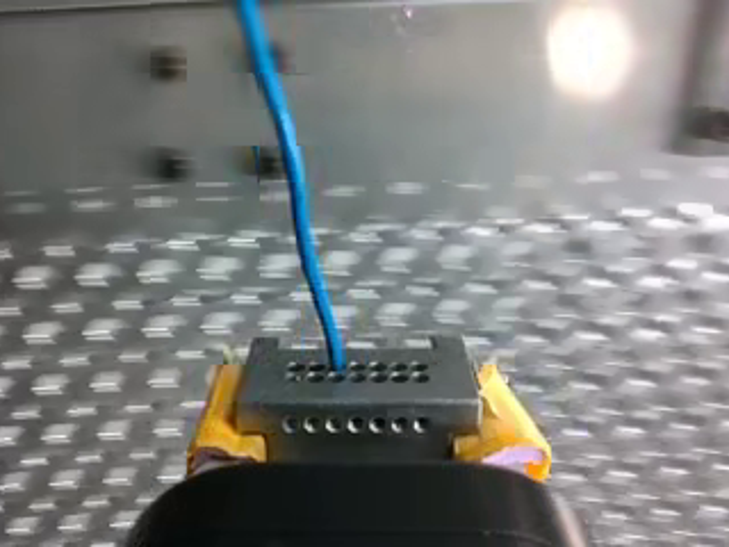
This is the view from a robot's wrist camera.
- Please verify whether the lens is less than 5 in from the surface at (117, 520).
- no
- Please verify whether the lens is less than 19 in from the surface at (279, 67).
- yes
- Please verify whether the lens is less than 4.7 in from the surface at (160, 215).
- no
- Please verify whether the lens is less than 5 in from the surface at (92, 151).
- no
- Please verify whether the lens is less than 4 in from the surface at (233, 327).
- no
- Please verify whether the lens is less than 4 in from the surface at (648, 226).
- no
